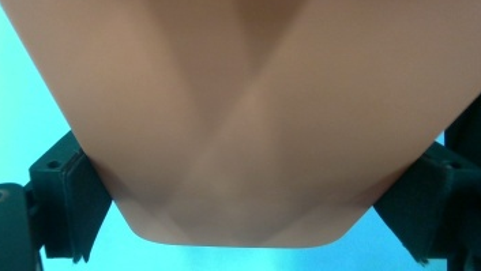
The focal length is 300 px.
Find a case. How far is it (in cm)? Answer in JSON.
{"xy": [243, 93], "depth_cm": 4.7}
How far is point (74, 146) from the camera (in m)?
0.073
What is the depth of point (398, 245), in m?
0.140
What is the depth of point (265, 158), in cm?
6.1
